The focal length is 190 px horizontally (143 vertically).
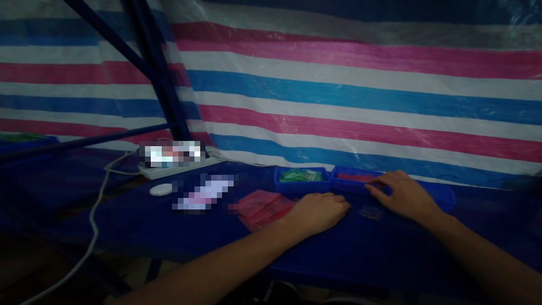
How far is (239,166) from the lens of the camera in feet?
2.38

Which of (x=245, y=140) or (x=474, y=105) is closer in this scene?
(x=474, y=105)

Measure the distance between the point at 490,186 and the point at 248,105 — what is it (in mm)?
810

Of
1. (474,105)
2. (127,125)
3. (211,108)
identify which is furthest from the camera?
(127,125)

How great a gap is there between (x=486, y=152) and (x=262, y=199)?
669mm

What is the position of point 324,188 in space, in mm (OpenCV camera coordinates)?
(135, 123, 458)

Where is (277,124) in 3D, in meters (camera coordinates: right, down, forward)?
(0.025, -0.113, 0.601)

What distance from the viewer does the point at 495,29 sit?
303 millimetres

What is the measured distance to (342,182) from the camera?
460mm

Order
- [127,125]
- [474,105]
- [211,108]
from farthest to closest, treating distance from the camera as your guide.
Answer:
[127,125] → [211,108] → [474,105]

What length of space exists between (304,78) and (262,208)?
0.47 m

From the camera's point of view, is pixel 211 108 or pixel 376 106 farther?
pixel 211 108

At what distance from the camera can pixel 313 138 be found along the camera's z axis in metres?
0.59

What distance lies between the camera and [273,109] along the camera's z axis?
0.59 metres

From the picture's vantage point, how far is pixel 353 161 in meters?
0.57

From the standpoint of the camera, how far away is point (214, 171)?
0.73 m

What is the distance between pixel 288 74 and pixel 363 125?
0.29m

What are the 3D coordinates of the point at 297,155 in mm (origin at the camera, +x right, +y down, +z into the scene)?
(92, 14, 634)

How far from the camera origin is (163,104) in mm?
685

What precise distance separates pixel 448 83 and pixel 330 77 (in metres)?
0.32

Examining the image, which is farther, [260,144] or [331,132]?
[260,144]

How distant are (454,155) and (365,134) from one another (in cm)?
28.5

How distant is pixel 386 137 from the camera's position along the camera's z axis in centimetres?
52.6
